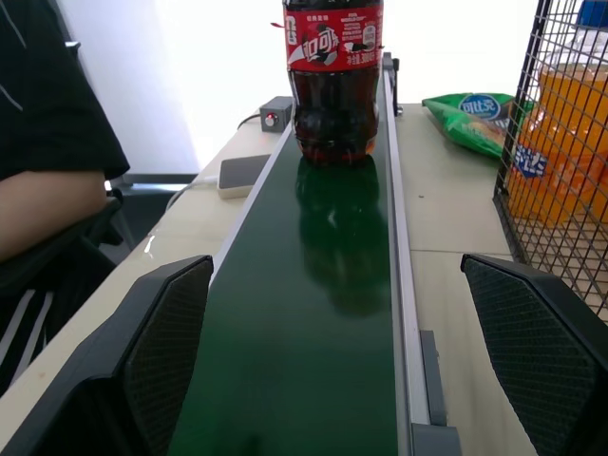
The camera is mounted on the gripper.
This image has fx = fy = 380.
Q: Is the distance from the camera to the surface at (509, 248) smaller than the distance from the camera to the surface at (555, 74)?
A: no
Q: how far away is the surface at (159, 355) from the surface at (509, 248)
I need it in millimeters. Number only.
A: 286
Q: Say the depth of the surface at (184, 270). I need it in millimeters. Number only.
A: 84
Q: please estimate depth for the surface at (161, 332)
I need it in millimeters. Number only.
A: 68
Q: Depth-wise, which is further back, the surface at (159, 355) or the surface at (455, 98)?
A: surface at (455, 98)
Q: Quick one: depth of the surface at (340, 109)? I need it in millimeters. Number only.
A: 247
